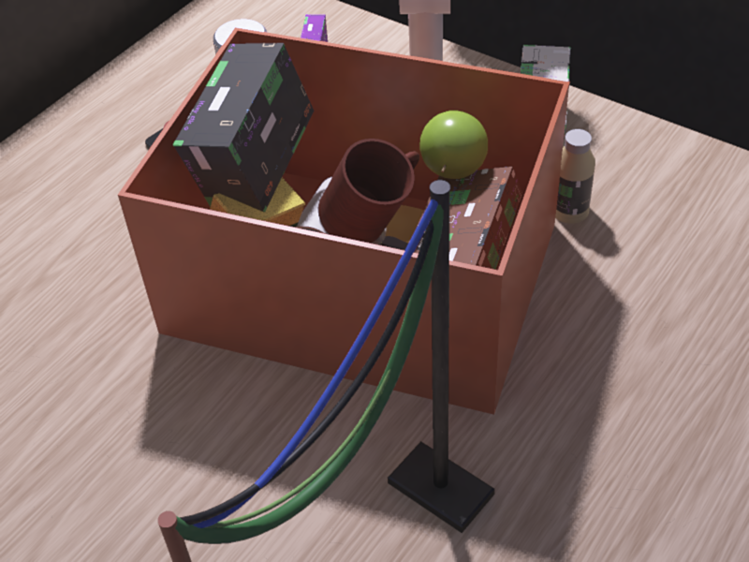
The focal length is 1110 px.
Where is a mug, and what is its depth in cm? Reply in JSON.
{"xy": [374, 181], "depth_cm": 124.2}
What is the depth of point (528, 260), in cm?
119.5
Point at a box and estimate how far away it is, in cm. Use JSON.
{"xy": [245, 125], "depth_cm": 113.4}
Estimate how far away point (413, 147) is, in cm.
135.3
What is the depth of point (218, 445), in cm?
117.8
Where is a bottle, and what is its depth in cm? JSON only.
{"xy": [576, 178], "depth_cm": 132.1}
